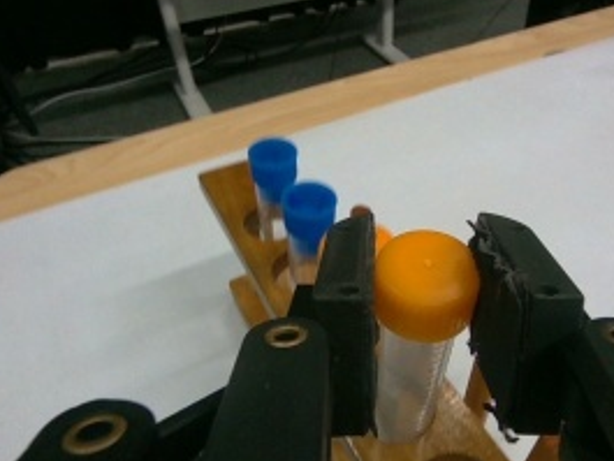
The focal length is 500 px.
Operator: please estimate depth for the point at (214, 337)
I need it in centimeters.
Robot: I'd say 27.0 cm.
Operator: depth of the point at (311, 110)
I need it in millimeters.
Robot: Looks like 473 mm.
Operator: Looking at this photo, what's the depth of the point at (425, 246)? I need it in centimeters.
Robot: Estimated at 9.0 cm.
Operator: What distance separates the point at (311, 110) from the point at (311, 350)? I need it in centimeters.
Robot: Somewhere around 42.4 cm.
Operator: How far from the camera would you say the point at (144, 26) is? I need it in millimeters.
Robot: 2021 mm, roughly.
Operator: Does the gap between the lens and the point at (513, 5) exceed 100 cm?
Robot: yep
